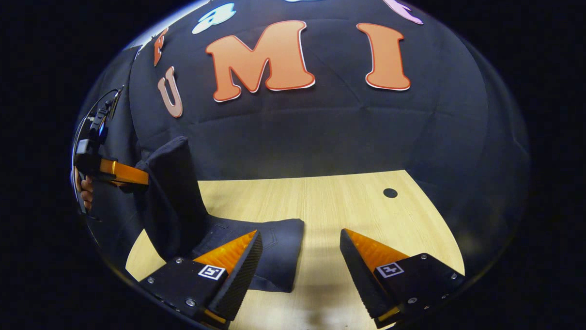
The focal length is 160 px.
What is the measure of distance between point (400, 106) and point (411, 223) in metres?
0.42

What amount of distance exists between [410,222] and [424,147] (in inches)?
14.13

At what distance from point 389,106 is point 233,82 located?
0.53m

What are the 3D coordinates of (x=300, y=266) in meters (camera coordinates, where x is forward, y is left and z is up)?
(0.286, -0.015, -0.264)

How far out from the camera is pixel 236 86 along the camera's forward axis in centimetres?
45.0

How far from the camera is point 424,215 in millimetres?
330

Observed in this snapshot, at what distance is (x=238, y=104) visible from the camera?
1.612 feet

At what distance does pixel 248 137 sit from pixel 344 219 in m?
0.46

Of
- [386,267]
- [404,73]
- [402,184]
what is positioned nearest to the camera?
[386,267]

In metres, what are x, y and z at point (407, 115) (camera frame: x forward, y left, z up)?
(0.409, -0.397, 0.199)

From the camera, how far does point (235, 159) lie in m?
0.64

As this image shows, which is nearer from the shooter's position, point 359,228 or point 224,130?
point 359,228

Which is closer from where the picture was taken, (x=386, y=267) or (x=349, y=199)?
(x=386, y=267)

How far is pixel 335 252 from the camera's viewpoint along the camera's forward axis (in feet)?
1.01

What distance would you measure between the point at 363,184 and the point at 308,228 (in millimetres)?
295

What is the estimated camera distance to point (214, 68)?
412mm

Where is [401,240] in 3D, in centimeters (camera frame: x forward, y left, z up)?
(29.0, -28.4, -22.3)

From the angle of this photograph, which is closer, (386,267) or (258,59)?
(386,267)

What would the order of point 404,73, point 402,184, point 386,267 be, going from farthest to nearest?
point 402,184, point 404,73, point 386,267

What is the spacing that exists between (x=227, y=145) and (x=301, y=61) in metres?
0.46

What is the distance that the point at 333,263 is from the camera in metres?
0.28

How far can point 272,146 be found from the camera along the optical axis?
1.886 feet

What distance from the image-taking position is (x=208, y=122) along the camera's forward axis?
55.1 centimetres
